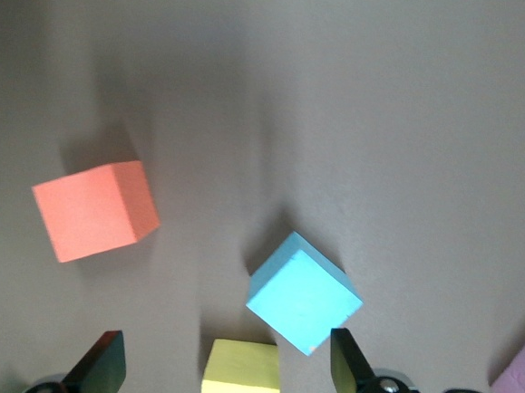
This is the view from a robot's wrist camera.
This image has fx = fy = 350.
1. Using screen coordinates where y increases downward, is the dy needed to move a cursor from the light blue block located at (303, 293) to the orange block located at (94, 211) positive or negative?
negative
2. If some code reports x(the light blue block located at (303, 293)) > x(the orange block located at (94, 211)) for this photo, which way across the image, right or left, does its x-axis run?
right
3. Would the orange block located at (94, 211) be left of centre in a horizontally flipped copy of this image?
no
